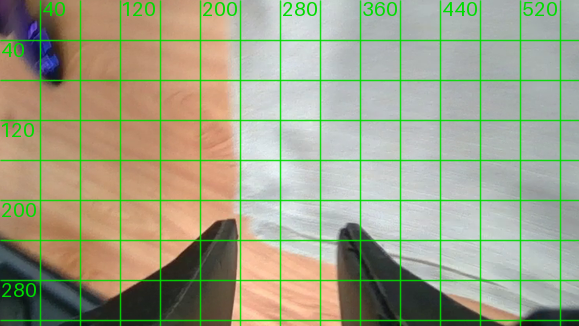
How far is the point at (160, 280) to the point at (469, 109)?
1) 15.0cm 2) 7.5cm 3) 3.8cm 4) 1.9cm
1
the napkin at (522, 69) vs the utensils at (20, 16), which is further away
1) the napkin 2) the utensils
2
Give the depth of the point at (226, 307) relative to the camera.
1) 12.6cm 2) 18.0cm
1
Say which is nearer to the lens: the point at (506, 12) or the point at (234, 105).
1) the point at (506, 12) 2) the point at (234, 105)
1
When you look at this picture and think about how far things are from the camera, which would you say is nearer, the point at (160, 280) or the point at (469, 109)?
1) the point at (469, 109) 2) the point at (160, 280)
2
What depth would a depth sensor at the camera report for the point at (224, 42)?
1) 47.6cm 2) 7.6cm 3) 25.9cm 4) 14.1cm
3
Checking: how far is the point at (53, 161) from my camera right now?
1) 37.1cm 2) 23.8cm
1
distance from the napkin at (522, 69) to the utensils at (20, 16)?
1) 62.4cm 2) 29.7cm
2
